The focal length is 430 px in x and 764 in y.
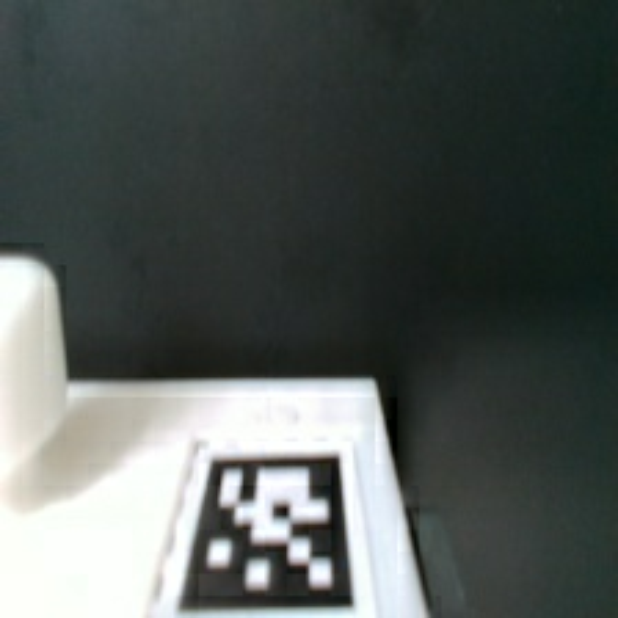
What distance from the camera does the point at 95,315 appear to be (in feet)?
0.288

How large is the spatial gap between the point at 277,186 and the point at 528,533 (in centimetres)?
6.9

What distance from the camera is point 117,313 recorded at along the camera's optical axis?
8.8cm

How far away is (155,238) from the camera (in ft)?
0.279

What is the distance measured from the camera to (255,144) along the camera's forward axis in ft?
0.270

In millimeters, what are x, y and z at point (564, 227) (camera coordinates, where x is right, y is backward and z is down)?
(49, -85, -8)

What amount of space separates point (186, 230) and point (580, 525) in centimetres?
9.1

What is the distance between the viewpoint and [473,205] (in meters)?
0.084

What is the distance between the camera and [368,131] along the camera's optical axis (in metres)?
0.082

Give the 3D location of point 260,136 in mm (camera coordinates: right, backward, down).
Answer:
(-10, -82, -18)

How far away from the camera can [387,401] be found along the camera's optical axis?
0.091 m

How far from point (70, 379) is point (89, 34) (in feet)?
0.128

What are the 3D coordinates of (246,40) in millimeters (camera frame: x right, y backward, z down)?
(-12, -79, -27)

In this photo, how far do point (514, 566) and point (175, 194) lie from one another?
85 mm

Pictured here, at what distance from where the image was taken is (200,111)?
0.081 meters

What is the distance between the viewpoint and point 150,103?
0.081 metres

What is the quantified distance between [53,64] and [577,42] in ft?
0.314
